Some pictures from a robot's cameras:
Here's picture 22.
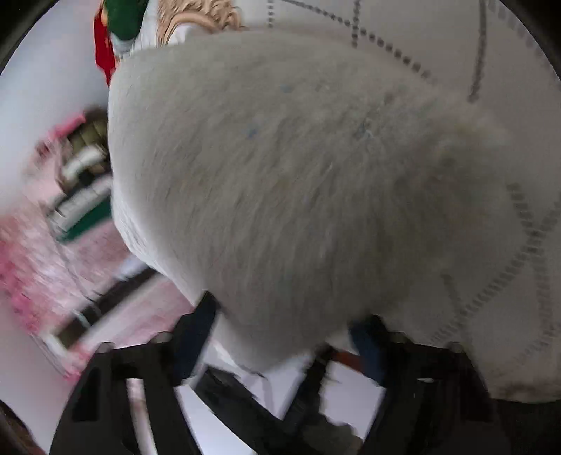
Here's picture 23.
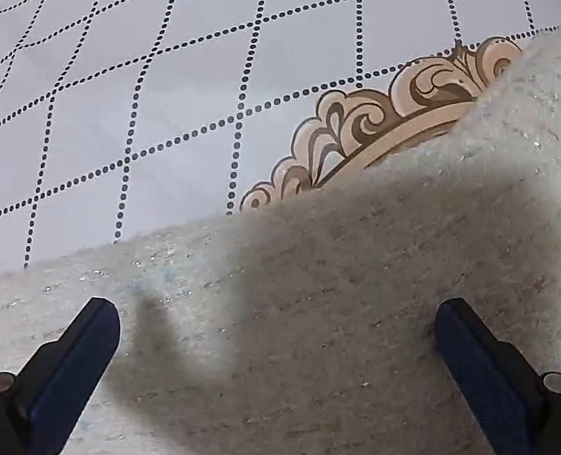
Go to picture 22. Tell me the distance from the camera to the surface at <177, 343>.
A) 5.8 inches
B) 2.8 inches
B
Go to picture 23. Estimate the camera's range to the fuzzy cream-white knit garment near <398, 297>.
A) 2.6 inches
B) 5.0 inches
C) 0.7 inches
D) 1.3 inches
B
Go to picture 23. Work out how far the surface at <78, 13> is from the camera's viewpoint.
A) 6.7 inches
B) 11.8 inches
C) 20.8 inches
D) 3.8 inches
A
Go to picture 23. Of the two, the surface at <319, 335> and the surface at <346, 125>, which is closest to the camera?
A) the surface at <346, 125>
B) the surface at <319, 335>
B
